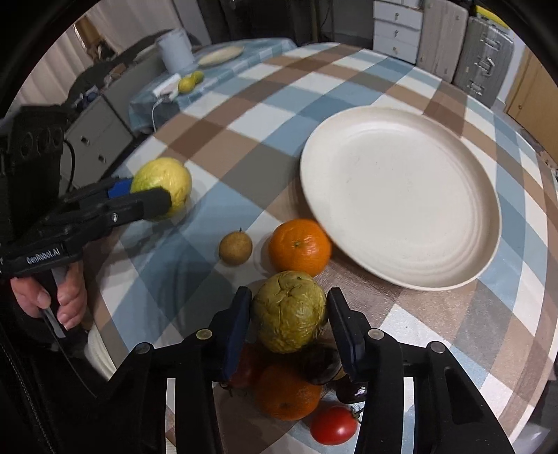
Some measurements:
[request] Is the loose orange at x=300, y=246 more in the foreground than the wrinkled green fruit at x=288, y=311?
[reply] No
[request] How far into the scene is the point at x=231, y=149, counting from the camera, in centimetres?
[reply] Roughly 22.5 centimetres
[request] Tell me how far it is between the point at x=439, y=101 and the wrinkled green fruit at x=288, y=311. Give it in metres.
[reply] Roughly 0.390 metres
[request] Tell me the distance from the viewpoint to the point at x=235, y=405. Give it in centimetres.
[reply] Roughly 12.4 centimetres
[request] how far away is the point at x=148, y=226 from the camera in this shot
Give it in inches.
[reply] Roughly 7.8 inches
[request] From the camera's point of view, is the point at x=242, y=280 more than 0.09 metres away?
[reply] Yes
